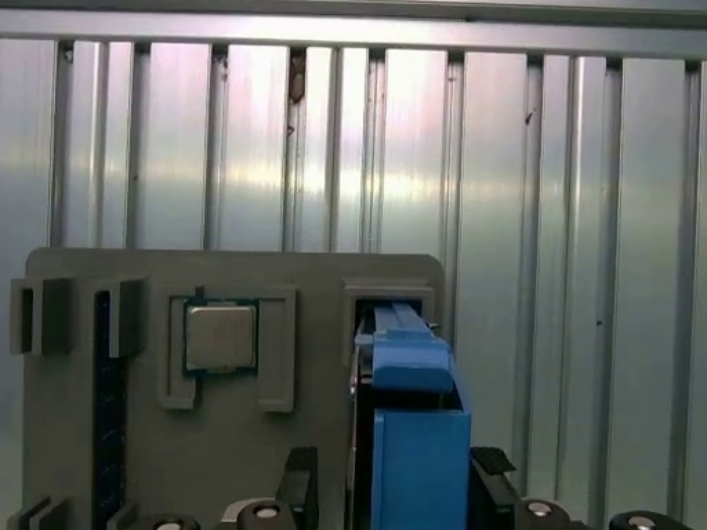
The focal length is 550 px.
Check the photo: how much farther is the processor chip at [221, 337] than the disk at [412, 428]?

By about 5.7 inches.

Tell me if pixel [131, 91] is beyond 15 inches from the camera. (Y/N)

N.

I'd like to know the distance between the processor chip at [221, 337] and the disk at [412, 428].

Around 6.4 inches, point to point.

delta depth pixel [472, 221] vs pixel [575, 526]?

I'd say 6.5 inches.

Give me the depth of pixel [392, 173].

I'd say 10.9 inches.

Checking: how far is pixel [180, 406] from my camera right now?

It's roughly 10.3 inches from the lens.

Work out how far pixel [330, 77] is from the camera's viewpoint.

Approximately 10.9 inches.

